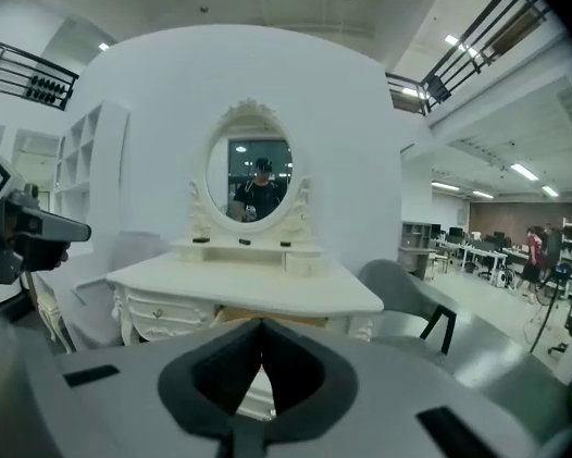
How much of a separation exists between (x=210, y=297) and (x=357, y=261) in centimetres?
72.4

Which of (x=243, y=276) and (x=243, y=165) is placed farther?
(x=243, y=165)

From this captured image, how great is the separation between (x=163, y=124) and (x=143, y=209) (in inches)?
23.21

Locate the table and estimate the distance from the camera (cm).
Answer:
(240, 285), 49.9 cm

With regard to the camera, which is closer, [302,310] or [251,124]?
[302,310]

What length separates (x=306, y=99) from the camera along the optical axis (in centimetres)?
77.1

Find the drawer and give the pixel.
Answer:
(251, 398)

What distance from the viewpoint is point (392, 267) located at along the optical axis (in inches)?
31.11

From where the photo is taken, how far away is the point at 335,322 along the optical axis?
0.426 metres

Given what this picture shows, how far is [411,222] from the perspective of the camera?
330.6cm

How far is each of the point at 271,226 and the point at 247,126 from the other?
55.6cm

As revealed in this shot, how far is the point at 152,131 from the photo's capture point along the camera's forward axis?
0.817 meters

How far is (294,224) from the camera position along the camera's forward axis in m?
0.791

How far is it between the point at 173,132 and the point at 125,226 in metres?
0.761

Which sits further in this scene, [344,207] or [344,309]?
[344,207]

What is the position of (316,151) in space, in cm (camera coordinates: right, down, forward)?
(16.1, -38.6, 79.3)

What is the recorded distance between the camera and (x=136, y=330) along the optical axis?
17.72 inches

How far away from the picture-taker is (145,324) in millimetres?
411

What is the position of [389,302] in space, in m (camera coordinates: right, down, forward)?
(0.545, 0.368, 0.744)
